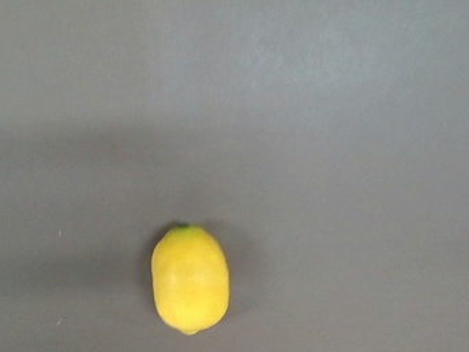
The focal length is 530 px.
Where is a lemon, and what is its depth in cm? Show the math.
Position in the image: (188, 262)
Opposite edges: (190, 225), (190, 333)
Size in pixels = 333 − 225 = 108 px
Real size ≈ 8.6 cm
Depth = focal length × real size / size in pixels = 530 × 8.6 / 108 = 42.2 cm
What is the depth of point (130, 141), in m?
0.43
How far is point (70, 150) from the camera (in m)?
0.43
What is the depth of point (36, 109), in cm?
41.5
